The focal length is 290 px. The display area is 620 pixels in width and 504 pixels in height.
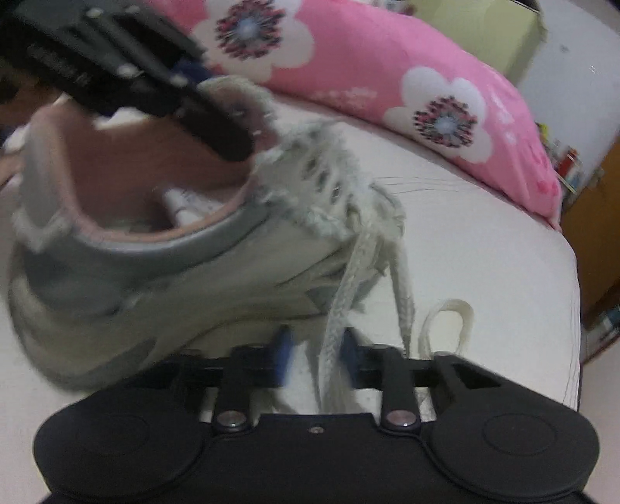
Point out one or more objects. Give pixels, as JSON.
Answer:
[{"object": "loose white lace", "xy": [340, 318]}]

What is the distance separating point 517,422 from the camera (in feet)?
0.150

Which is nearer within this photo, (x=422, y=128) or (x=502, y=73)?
(x=422, y=128)

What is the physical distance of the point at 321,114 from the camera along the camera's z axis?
1.521 ft

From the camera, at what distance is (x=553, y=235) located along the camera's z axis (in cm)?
59.4

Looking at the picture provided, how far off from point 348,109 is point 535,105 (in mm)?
2087

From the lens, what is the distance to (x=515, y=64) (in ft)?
4.188

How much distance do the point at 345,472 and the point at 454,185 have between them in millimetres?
482

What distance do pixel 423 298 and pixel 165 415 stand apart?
212 mm

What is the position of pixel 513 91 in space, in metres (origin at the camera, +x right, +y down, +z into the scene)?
(0.473, -0.420, 0.471)

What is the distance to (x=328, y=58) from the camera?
405mm

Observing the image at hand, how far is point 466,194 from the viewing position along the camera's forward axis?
1.404 feet

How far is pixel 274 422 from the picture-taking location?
0.056m

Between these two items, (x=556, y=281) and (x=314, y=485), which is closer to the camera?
(x=314, y=485)

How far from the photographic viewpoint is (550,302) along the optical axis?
1.040ft

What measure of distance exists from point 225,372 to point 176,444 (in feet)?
0.108

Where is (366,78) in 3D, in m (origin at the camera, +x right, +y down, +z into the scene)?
(0.089, -0.334, 0.425)

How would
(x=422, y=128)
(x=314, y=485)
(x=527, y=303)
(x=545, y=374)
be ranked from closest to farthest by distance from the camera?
(x=314, y=485)
(x=545, y=374)
(x=527, y=303)
(x=422, y=128)
